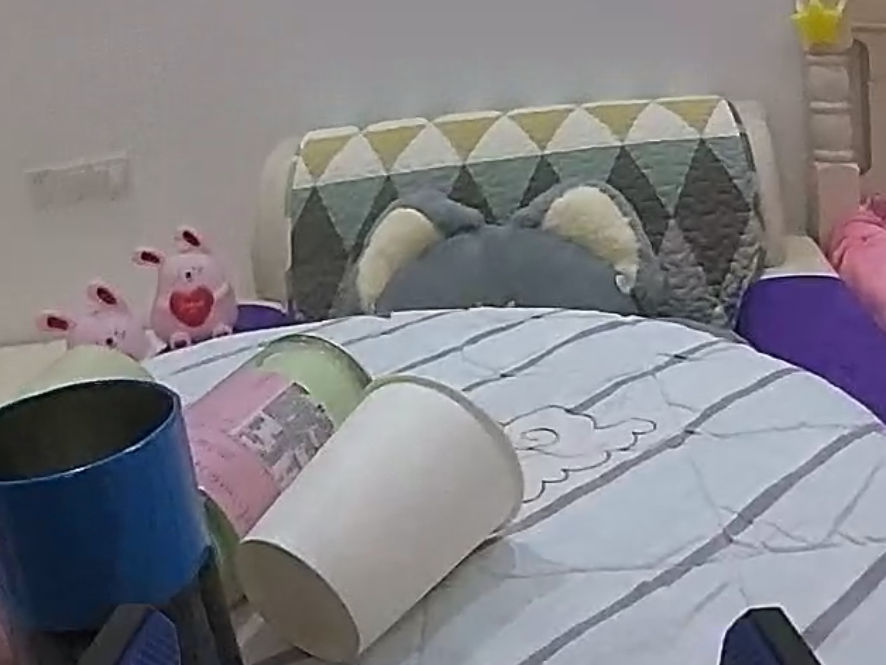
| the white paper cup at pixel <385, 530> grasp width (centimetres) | 6 |
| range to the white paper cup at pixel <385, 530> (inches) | 11 |
